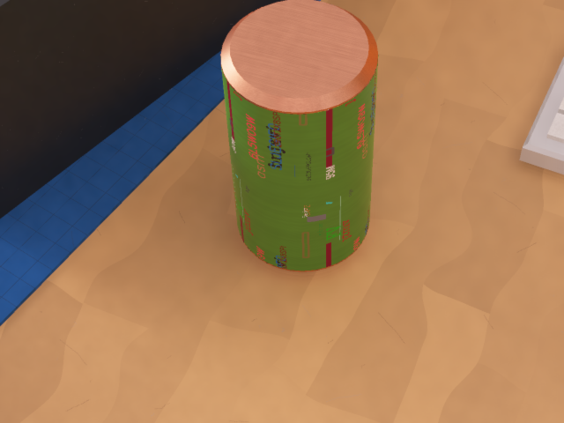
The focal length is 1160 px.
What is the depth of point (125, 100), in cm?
60.9
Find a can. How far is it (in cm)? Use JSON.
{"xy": [300, 131], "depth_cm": 47.5}
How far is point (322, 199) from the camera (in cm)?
51.3
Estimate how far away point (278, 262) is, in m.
0.554
